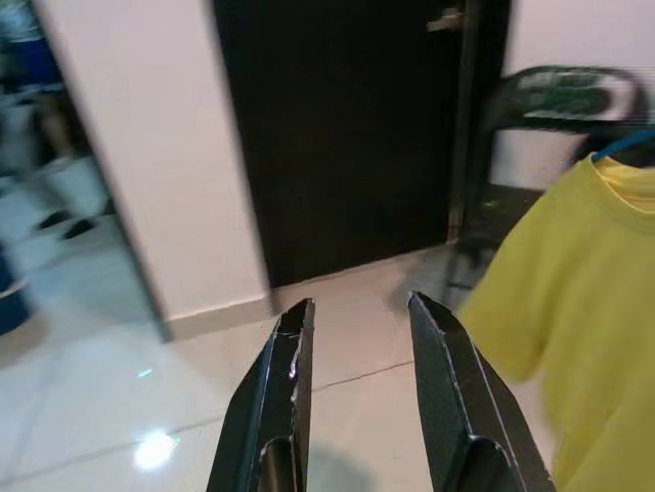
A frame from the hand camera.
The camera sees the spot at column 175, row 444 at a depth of 1.030m.
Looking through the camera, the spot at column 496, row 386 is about 0.075m away.
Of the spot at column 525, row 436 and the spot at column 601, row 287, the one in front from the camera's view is the spot at column 525, row 436.
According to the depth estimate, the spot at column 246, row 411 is 0.073m from the camera.
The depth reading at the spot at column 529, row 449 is 0.065m.
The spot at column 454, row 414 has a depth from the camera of 0.072m.
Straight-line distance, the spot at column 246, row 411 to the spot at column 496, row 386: 0.045m.
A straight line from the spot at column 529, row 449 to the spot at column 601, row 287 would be 0.296m long.
